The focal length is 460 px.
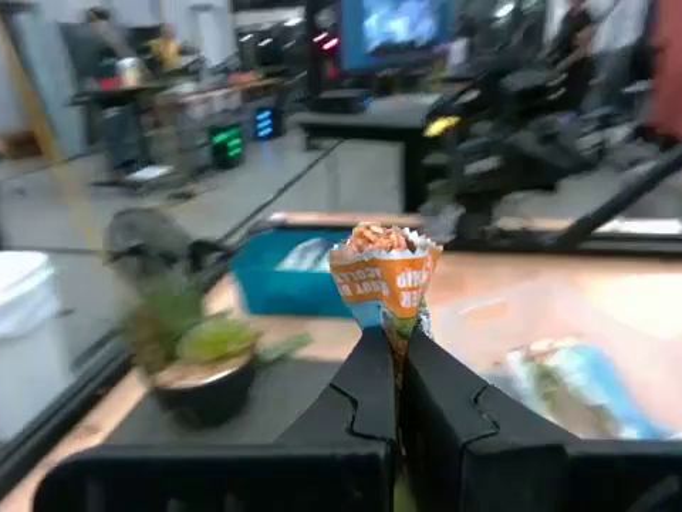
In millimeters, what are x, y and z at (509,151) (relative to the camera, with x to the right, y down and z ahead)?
(185, -115, 505)

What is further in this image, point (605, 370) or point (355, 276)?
point (605, 370)

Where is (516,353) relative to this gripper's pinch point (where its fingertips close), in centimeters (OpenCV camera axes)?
(14.7, 6.7, 30.2)

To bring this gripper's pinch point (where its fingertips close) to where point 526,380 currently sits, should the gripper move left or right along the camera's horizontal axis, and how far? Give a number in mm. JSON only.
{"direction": "right", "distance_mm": 144}

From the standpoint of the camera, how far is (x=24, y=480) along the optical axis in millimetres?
357

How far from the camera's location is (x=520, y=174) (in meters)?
0.508

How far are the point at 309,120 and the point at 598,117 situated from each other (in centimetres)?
87.0

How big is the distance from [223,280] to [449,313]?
345 millimetres

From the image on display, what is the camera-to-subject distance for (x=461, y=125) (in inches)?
24.36

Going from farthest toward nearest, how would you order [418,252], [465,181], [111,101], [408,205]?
[111,101], [408,205], [465,181], [418,252]

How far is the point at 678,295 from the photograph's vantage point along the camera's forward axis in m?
0.567

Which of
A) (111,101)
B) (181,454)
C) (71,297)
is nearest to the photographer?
(181,454)

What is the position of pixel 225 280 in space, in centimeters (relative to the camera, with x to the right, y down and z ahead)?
(-16.6, 3.6, 66.2)

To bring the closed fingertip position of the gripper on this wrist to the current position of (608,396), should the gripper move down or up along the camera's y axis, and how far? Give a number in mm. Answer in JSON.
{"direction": "down", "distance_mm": 90}

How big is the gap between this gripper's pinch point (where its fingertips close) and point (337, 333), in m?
0.425

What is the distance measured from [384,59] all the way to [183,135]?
394.6cm

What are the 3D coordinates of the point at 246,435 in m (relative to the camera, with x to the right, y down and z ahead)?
(-0.080, 0.152, 0.387)

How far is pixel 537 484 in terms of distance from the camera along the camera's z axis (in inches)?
1.62

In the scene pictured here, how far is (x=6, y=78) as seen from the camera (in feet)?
15.957

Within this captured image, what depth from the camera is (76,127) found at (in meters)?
5.140

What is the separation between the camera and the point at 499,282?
0.621 m

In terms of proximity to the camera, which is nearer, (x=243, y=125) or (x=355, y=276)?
(x=355, y=276)

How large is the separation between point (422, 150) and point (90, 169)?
4.918 meters

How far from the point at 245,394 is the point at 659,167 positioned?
0.611 meters

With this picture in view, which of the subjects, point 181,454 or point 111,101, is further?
point 111,101

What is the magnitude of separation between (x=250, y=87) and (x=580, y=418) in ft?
18.315

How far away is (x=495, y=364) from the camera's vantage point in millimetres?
415
